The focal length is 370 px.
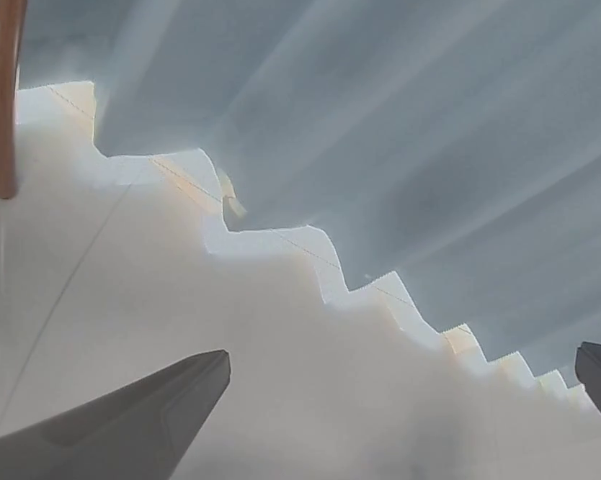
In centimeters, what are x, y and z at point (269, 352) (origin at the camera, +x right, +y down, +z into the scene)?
(-4.4, 15.3, 51.9)

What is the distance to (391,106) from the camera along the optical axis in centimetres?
33.7

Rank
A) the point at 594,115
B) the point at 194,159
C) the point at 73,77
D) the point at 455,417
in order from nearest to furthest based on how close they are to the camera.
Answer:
the point at 594,115 < the point at 73,77 < the point at 194,159 < the point at 455,417

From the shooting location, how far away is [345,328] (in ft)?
2.012

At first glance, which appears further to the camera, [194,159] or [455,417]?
[455,417]

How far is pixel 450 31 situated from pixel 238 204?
1.064ft

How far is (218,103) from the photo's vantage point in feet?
1.467

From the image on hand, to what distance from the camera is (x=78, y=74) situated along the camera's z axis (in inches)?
17.21

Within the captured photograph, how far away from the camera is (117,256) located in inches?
18.03

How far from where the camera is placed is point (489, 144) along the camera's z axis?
396 mm

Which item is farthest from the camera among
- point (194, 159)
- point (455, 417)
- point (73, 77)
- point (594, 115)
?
point (455, 417)

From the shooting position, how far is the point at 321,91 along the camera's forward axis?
1.172 feet

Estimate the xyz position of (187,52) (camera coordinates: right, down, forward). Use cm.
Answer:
(-12.0, -17.8, 34.3)

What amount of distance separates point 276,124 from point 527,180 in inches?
11.67

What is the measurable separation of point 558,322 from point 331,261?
17.93 inches

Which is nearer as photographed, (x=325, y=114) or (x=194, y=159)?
(x=325, y=114)

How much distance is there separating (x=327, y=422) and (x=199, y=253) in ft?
0.951

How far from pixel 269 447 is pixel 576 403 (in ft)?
3.251

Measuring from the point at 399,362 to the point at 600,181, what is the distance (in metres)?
0.446

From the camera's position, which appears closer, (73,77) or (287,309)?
(73,77)

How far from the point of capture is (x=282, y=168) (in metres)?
0.413

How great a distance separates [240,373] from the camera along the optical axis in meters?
0.484

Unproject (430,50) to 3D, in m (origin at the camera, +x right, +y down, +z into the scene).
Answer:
(0.105, -0.159, 0.272)
